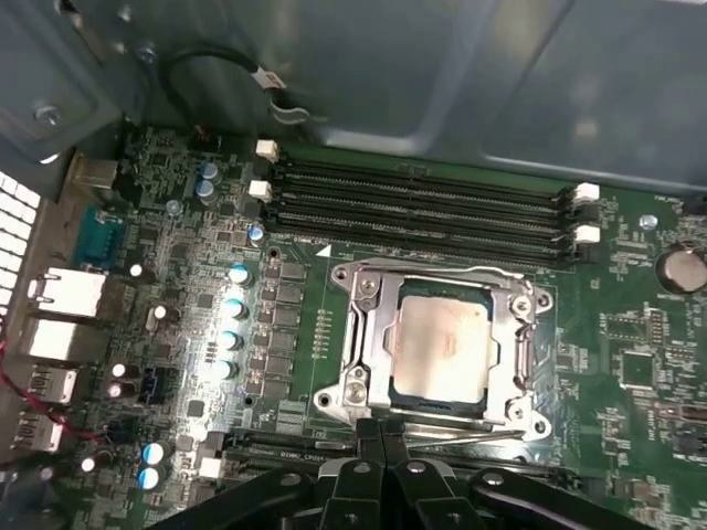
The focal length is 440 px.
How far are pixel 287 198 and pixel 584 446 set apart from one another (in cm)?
17.1

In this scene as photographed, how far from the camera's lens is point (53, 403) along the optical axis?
170 mm

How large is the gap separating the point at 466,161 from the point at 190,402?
168 millimetres

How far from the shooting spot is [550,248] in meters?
0.206

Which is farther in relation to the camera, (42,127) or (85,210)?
(85,210)

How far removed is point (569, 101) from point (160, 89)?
0.534 feet

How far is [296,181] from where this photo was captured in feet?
0.676

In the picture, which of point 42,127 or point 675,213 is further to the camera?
point 675,213

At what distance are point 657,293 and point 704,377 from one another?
0.042 m

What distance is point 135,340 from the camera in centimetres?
19.0

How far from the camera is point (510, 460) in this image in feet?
0.603

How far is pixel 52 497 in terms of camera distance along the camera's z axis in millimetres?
174

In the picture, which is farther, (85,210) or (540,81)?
(85,210)

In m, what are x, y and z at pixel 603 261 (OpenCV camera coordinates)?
(0.121, -0.004, 0.208)

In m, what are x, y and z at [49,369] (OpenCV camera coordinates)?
(-0.119, 0.039, 0.171)

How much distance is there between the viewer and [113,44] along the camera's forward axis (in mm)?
148

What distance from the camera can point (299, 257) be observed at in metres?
0.202

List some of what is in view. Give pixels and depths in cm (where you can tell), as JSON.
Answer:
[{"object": "thin wire lever", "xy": [475, 438]}, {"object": "green motherboard", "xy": [630, 366], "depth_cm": 19.7}, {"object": "cpu cover", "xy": [521, 356], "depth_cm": 19.0}]
